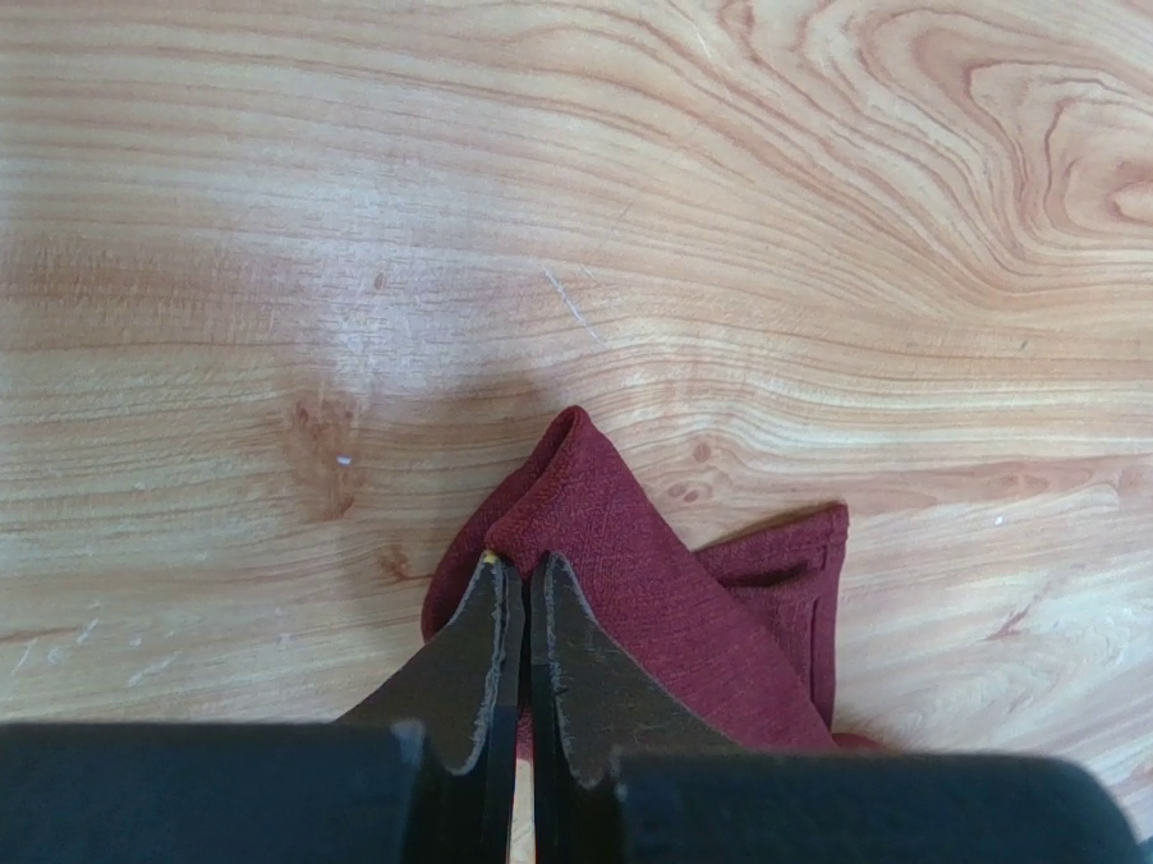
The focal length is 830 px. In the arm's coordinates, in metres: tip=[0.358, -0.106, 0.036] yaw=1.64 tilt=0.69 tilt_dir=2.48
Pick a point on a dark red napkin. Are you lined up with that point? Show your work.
Dark red napkin: pixel (664, 575)
Where the gripper would land, going straight down: (465, 516)
Offset right in the image ≈ 0.047 m
Offset up in the image ≈ -0.021 m
Image right, in the arm's axes = (cos(yaw), sin(yaw)) = (cos(1.64), sin(1.64)) = (-0.069, 0.998)
Image up, in the arm's axes = (-sin(yaw), cos(yaw)) = (-0.998, -0.069)
Move = offset right × image right + offset up × image up = 0.047 × (-0.069, 0.998) + (-0.021) × (-0.998, -0.069) = (0.018, 0.048) m
Goal = tip + move = (0.358, -0.106) + (0.018, 0.048) = (0.376, -0.058) m
Length of the move = √(0.018² + 0.048²) = 0.051 m
Lined up (within 0.02 m)? 0.051 ≥ 0.02, so no
